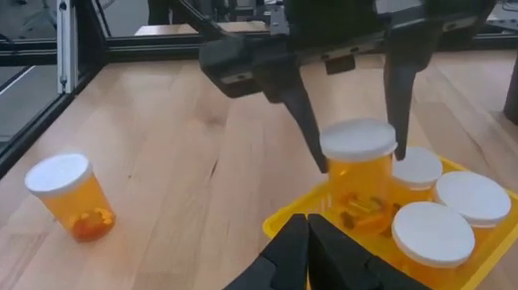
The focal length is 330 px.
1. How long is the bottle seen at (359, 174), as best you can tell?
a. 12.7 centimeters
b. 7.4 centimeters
b. 7.4 centimeters
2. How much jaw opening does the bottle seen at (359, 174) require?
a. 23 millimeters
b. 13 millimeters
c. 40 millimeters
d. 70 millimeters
c. 40 millimeters
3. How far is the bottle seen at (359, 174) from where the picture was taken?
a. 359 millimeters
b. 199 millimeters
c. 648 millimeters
b. 199 millimeters
